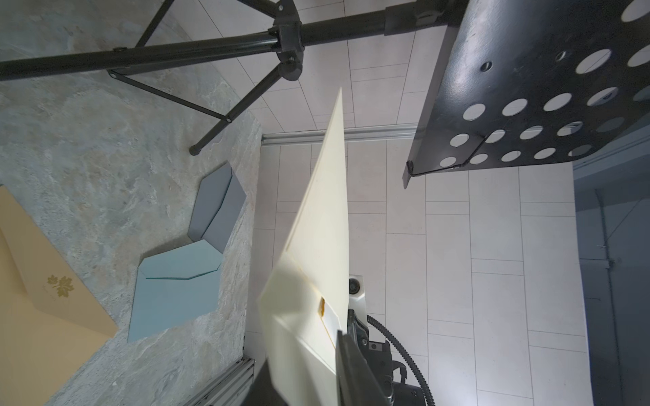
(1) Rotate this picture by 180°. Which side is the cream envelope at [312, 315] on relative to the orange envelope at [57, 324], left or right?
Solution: left
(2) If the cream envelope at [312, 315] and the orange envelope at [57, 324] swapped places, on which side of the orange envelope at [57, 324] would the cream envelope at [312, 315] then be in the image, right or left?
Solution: left
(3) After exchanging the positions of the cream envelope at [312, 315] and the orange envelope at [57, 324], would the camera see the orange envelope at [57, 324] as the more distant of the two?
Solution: no
